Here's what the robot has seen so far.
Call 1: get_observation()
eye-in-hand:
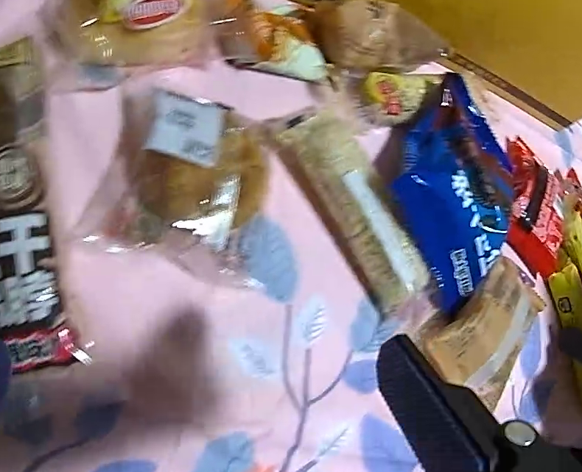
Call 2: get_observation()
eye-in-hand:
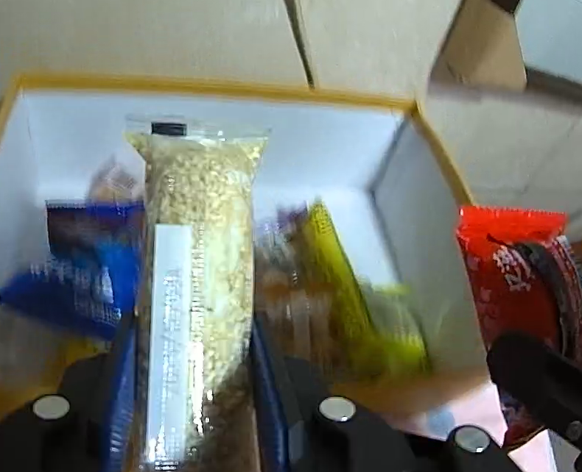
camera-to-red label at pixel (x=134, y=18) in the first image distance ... 0.173 m.
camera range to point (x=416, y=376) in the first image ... 0.101 m.
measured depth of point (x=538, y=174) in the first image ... 0.276 m.
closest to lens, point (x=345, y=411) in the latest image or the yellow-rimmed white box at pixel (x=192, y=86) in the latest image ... Point (x=345, y=411) in the latest image.
